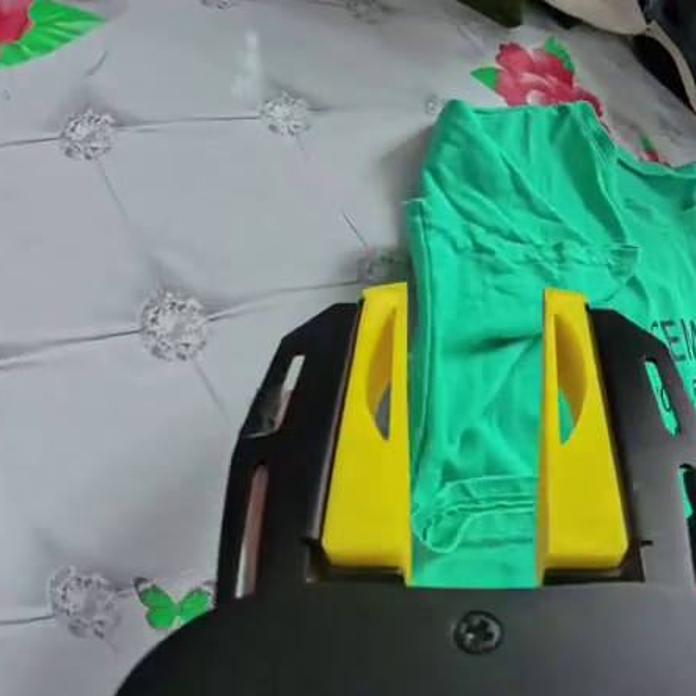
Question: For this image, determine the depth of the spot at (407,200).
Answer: 0.275 meters

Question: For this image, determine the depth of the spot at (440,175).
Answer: 0.280 meters

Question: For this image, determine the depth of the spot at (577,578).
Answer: 0.059 meters

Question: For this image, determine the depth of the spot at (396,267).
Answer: 0.265 meters

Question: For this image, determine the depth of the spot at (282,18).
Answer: 0.278 meters

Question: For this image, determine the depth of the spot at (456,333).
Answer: 0.257 meters

